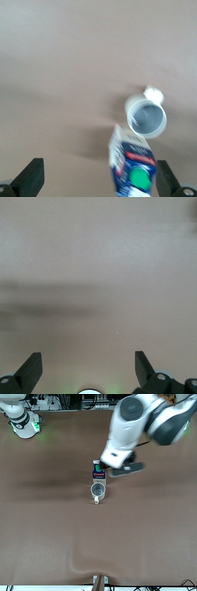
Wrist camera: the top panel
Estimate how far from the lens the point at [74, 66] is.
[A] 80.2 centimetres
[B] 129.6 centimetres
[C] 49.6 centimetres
C

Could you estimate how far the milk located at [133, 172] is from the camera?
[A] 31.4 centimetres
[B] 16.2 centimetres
A

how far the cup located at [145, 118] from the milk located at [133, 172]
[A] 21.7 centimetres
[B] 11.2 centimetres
A

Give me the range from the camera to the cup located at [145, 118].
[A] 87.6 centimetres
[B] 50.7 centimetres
B

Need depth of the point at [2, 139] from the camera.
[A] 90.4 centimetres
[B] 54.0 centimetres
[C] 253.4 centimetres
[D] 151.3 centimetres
B

